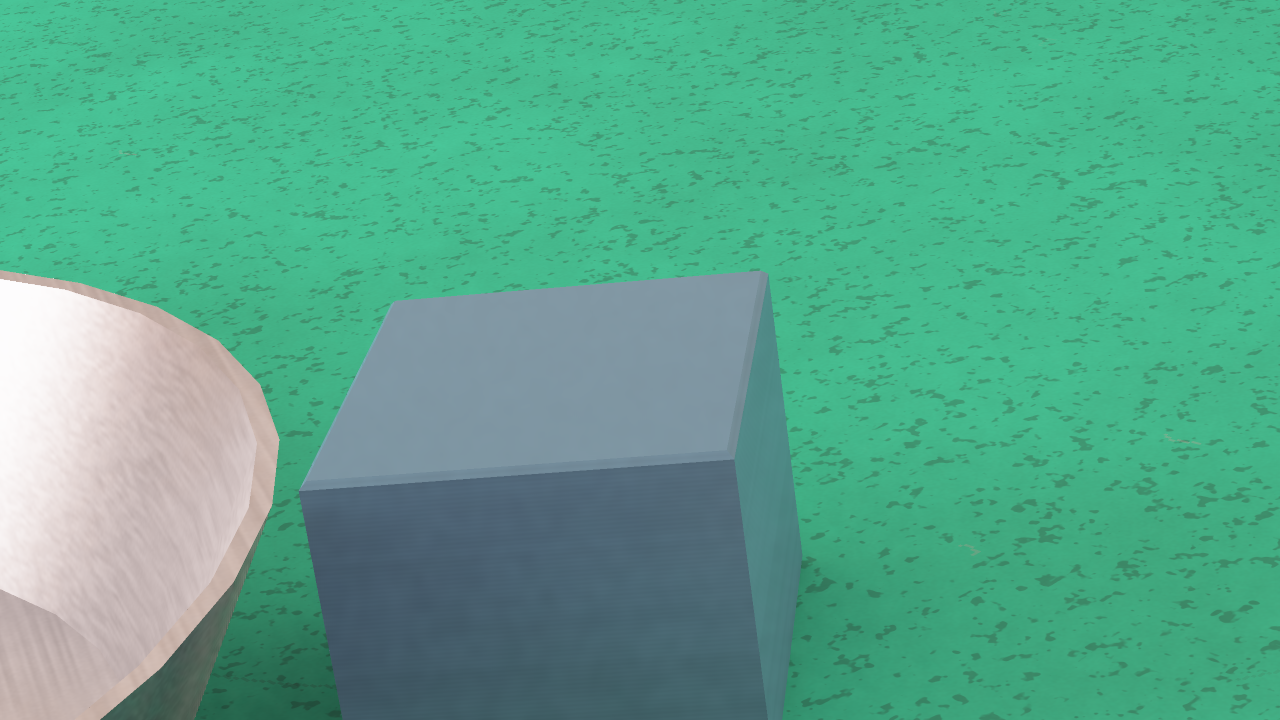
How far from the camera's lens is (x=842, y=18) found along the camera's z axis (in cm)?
69.7

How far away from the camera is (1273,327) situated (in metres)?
0.491

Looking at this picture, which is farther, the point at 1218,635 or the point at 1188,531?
the point at 1188,531

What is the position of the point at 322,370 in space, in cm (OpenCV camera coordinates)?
(-5.8, 0.2, 52.9)

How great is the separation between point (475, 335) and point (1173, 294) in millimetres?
157

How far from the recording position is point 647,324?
401 mm

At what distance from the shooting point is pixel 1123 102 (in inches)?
24.06

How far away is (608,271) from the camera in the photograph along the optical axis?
55.7 cm

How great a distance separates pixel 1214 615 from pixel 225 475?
0.138 meters

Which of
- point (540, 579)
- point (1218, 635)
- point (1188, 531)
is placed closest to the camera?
point (540, 579)

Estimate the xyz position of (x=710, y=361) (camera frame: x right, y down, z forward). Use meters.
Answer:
(0.009, 0.000, 0.385)

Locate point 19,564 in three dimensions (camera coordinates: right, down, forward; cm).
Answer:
(-9.6, 3.2, 44.7)

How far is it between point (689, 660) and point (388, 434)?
4.9cm

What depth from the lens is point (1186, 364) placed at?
1.579 ft

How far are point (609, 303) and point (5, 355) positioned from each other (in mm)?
107

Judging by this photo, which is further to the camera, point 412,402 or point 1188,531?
point 1188,531

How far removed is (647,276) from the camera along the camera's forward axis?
552 millimetres

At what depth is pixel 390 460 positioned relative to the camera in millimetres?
369

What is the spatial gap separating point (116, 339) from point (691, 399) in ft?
0.355

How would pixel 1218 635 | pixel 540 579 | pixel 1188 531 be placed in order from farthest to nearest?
pixel 1188 531 → pixel 1218 635 → pixel 540 579

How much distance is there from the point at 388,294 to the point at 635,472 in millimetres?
209

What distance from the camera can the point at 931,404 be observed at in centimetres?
48.0
